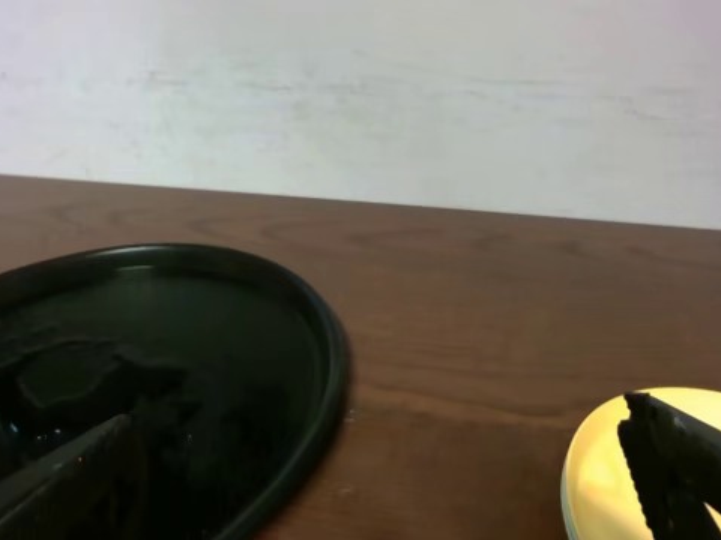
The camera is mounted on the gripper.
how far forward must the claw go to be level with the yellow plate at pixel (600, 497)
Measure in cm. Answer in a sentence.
Moving straight along its axis, the tool tip reaches the level of the yellow plate after 11.6 cm.
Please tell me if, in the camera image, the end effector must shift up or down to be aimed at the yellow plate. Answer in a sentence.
In the gripper's camera frame, the direction toward the yellow plate is down.
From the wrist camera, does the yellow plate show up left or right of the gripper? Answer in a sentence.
The yellow plate is positioned to the gripper's right.
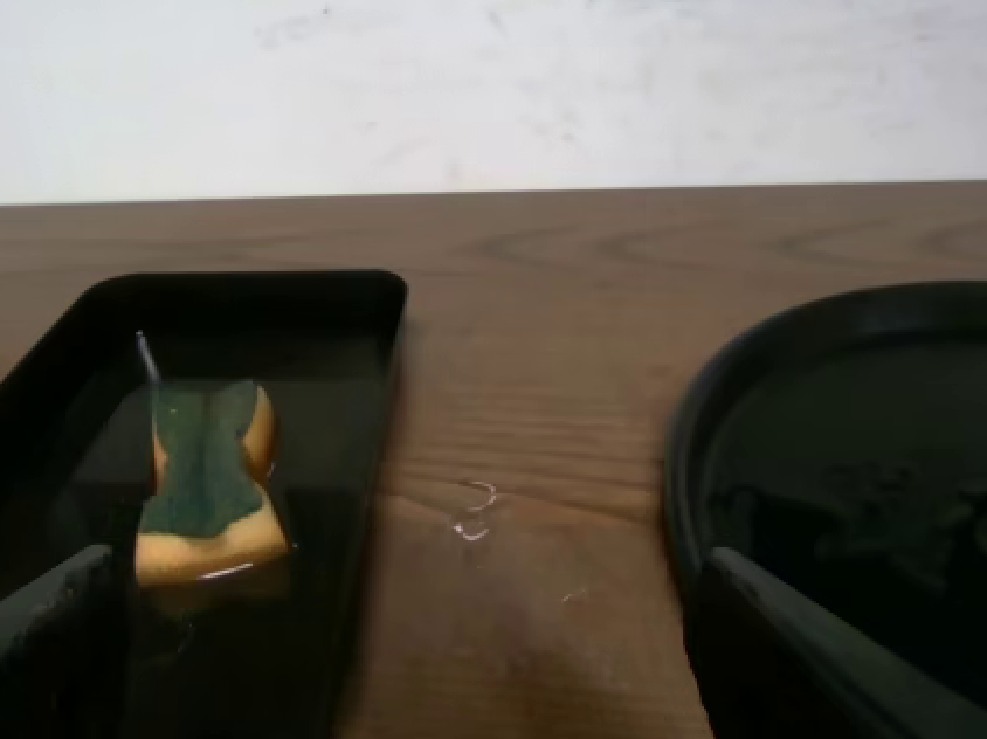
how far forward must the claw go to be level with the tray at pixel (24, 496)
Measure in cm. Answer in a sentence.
Moving straight along its axis, the tool tip reaches the level of the tray at pixel (24, 496) after 20.7 cm.
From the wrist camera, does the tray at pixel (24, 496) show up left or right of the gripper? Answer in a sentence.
The tray at pixel (24, 496) is positioned to the gripper's left.
